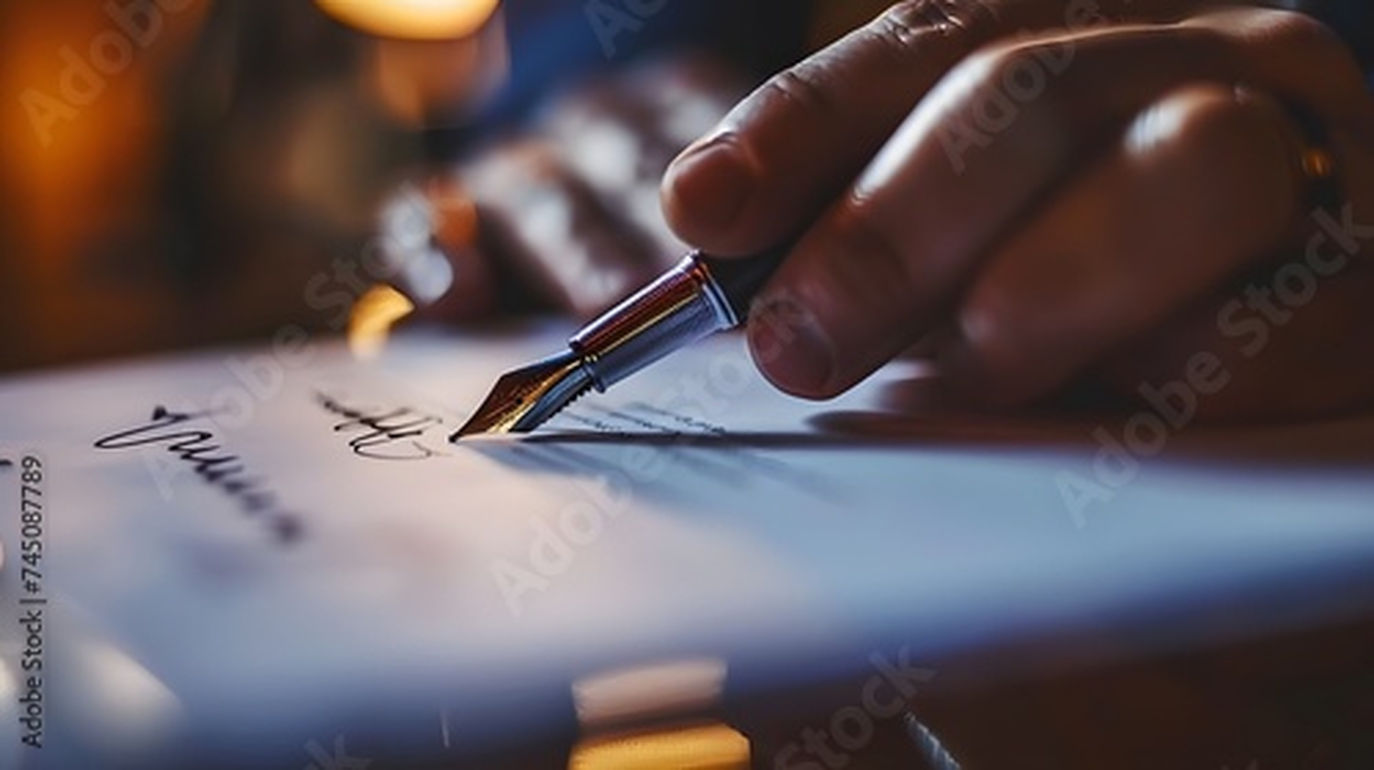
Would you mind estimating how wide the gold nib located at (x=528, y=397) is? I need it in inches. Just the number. 0.3
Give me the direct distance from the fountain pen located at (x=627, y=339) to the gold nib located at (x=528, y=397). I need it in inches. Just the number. 0.7
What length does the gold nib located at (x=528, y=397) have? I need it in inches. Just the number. 0.8
